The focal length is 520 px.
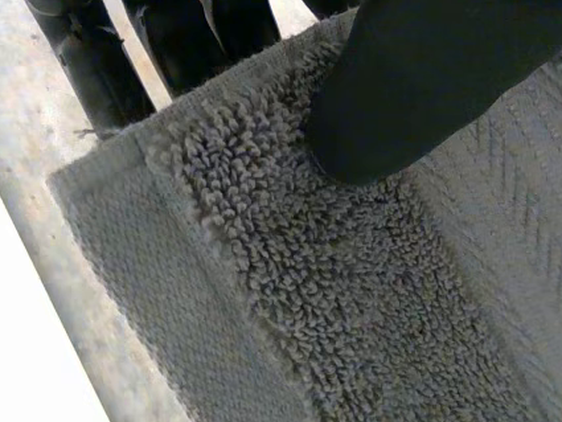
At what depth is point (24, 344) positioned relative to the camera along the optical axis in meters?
0.643

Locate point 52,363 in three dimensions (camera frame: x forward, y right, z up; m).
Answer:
(0.643, -0.275, -0.183)

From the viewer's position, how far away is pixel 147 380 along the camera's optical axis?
27.00 inches

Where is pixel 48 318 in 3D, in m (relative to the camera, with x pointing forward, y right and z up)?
(0.677, -0.296, -0.136)

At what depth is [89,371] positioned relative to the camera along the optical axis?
69.1 cm

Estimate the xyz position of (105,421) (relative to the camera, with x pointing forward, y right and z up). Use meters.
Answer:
(0.672, -0.220, -0.263)

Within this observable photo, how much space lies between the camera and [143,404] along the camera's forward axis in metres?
0.682

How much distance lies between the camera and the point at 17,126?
0.731 m

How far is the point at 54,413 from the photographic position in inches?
24.23

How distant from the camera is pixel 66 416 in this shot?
24.29 inches

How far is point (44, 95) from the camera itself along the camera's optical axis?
73.4 cm

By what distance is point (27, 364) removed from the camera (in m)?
0.634
